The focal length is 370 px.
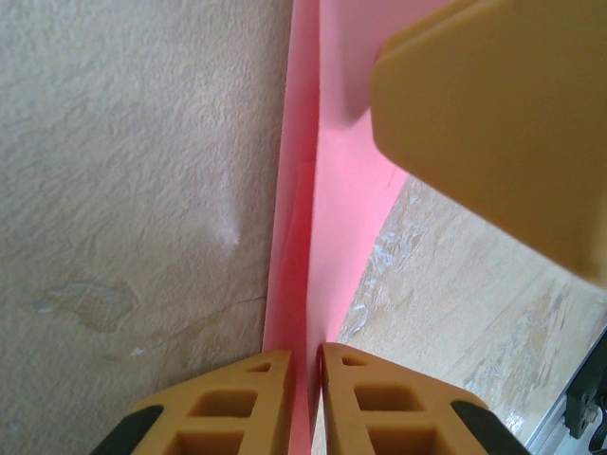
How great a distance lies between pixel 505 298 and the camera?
16.5 cm

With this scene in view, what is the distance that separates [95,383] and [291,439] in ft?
0.155

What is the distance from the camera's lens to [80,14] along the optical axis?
2.02 inches

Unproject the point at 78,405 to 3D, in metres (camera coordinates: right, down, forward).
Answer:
(-0.040, 0.032, 0.065)

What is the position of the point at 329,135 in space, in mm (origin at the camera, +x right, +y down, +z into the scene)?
(6, -19, 79)

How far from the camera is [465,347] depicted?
15.4 centimetres

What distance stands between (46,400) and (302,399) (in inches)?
2.06

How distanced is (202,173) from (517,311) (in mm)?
174

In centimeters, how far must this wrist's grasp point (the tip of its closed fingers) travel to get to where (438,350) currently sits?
7.2

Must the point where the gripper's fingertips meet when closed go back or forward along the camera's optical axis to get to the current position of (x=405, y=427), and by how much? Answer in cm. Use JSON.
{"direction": "back", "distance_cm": 3.6}

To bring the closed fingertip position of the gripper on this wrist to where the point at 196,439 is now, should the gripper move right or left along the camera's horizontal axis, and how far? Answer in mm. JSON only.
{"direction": "left", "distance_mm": 17}

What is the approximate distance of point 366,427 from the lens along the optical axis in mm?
57

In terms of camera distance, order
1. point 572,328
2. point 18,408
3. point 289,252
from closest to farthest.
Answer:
point 18,408 < point 289,252 < point 572,328

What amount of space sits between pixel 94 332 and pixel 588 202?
7.4 cm

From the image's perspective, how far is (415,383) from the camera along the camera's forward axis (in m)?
0.070

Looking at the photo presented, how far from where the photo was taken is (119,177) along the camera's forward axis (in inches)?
2.35

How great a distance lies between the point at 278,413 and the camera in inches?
2.44

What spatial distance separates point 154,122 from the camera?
6.1cm

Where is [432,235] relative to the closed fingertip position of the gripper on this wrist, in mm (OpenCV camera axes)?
(41, -31, 24)

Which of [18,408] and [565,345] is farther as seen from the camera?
[565,345]

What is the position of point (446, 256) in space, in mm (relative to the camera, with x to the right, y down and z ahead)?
(50, 11, 126)

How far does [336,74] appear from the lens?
0.247 ft

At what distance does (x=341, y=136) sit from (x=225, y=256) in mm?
36

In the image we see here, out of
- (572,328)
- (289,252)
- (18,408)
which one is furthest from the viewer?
(572,328)

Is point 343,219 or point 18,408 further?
point 343,219

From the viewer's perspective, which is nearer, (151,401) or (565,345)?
(151,401)
